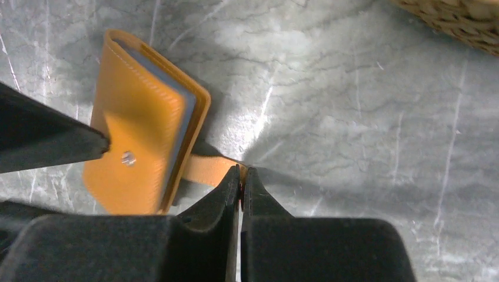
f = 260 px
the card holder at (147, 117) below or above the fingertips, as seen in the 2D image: Above.
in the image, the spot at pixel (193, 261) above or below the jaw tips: Below.
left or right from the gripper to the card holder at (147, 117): Left.
